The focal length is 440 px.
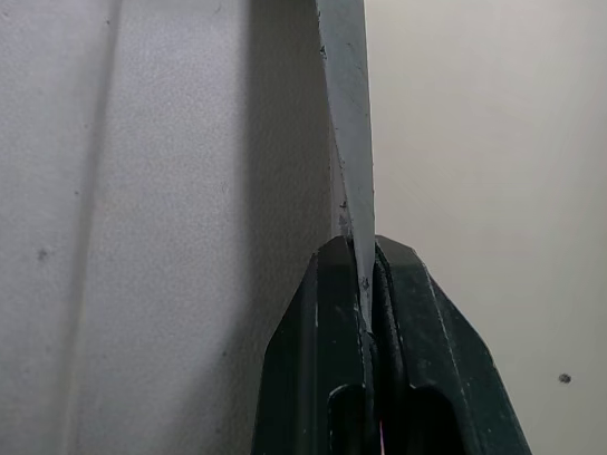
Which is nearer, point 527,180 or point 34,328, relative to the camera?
point 34,328

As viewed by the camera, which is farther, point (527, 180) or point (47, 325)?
point (527, 180)

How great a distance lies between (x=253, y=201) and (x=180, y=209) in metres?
0.018

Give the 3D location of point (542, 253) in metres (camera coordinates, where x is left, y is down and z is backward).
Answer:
(-0.063, 0.007, -0.114)

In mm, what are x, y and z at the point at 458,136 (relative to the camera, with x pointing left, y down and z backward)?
(-44, -26, -123)

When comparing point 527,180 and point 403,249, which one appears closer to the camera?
point 403,249

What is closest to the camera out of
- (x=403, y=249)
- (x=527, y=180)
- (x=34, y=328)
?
(x=403, y=249)

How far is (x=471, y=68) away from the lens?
13.0 cm

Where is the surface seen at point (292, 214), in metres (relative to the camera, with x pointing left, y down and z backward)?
(0.003, -0.003, -0.109)

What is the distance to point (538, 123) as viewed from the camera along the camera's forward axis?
0.409 ft

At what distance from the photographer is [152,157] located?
113 mm

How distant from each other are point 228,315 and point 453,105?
0.086 meters

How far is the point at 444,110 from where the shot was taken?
0.410ft

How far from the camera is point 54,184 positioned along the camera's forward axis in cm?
11.0

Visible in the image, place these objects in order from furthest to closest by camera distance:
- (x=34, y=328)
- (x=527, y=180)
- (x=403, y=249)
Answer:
(x=527, y=180)
(x=34, y=328)
(x=403, y=249)

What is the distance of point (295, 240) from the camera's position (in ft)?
0.349

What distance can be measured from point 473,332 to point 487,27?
0.361 feet

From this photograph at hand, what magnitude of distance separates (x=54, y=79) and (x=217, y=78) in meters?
0.045

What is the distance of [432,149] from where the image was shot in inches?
4.77

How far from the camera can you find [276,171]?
113mm

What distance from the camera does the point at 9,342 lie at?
9.6cm

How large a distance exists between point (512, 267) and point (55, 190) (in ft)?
0.383

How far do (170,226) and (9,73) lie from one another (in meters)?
0.067
